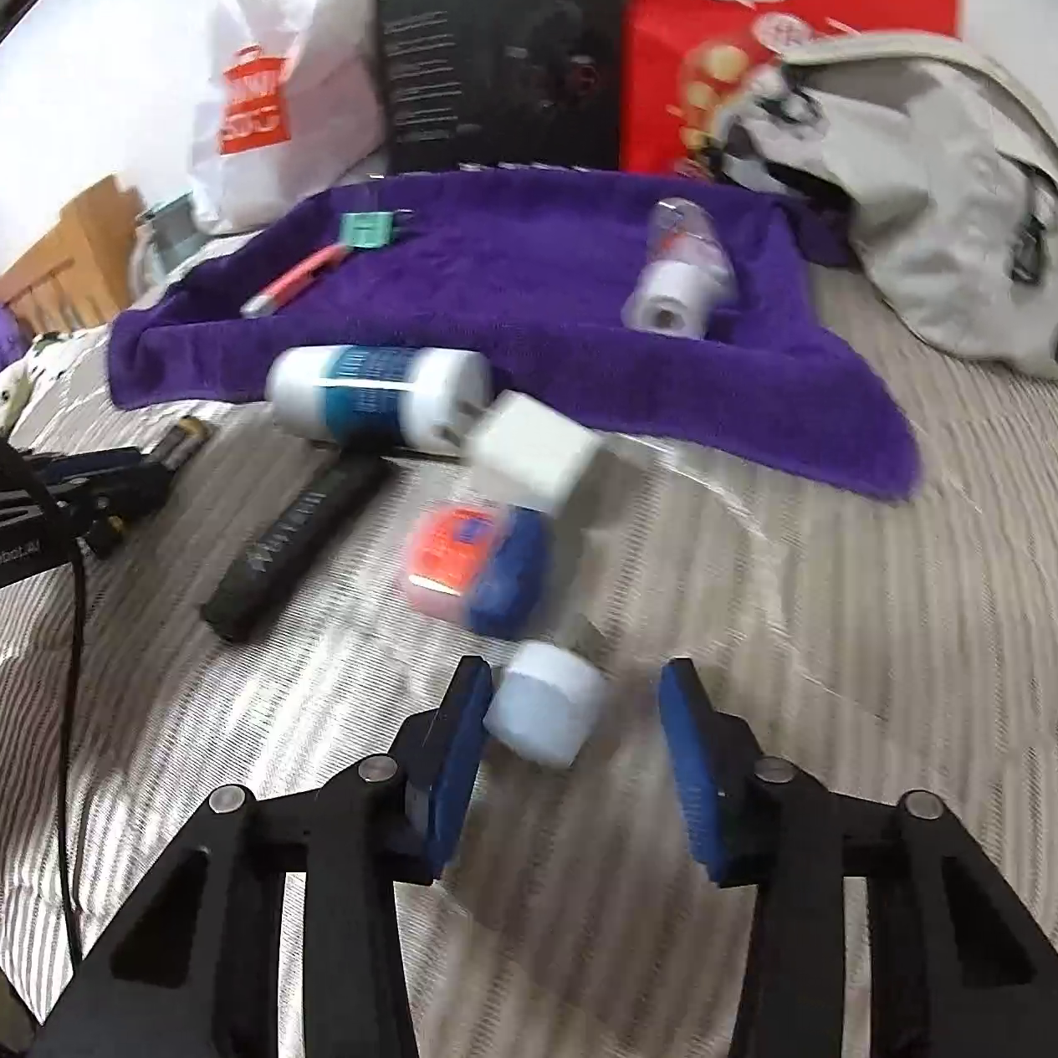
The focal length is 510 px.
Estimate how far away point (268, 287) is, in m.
0.259
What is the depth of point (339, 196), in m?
0.295
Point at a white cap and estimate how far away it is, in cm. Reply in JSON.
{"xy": [547, 712], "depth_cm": 10.3}
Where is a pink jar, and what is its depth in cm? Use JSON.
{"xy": [455, 561], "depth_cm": 12.6}
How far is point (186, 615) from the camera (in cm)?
13.6
